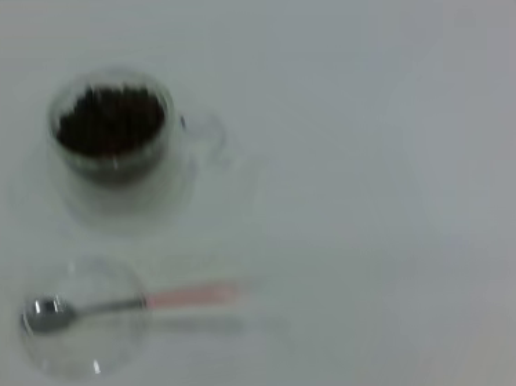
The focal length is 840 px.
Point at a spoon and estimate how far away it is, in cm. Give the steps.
Location: (47, 315)
Edge pixels: (22, 318), (234, 288)
Size in the image = √((234 − 22)² + (318 − 288)²) = 214 px
Real size ≈ 14.4 cm
Depth = focal length × real size / size in the image = 840 × 14.4 / 214 = 56.5 cm
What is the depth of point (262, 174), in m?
0.621
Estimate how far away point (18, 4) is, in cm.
75.0
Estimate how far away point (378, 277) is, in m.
0.563
